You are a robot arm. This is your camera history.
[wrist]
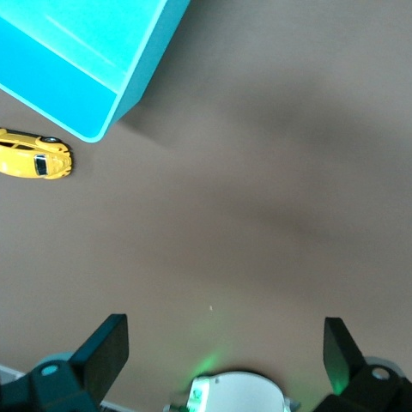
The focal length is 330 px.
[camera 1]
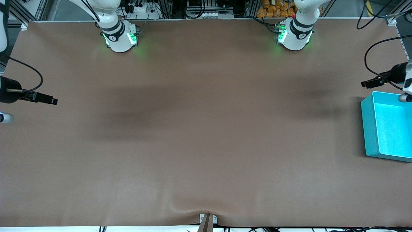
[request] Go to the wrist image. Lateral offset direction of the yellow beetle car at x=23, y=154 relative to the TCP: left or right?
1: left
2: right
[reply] 1
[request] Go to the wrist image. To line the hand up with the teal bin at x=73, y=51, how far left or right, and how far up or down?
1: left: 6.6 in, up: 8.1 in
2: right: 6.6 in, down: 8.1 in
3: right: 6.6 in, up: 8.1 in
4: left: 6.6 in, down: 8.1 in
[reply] 1
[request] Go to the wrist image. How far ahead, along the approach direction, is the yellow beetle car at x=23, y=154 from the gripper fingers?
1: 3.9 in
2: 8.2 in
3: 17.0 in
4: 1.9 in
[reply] 2
